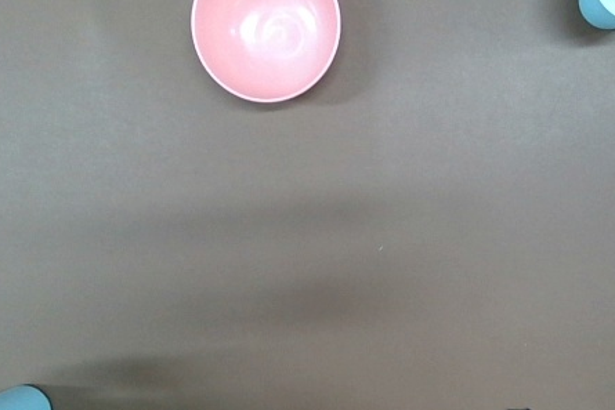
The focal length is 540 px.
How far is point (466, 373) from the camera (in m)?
0.554
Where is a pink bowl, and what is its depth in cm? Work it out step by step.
Position in the image: (264, 6)
Edges: (191, 22), (340, 22)
Span in the image = 340 − 191 = 149 px
True span ≈ 13.3 cm
Depth = focal length × true span / span in the image = 540 × 13.3 / 149 = 48.2 cm
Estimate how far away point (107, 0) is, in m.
0.518
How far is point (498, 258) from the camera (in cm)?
53.1
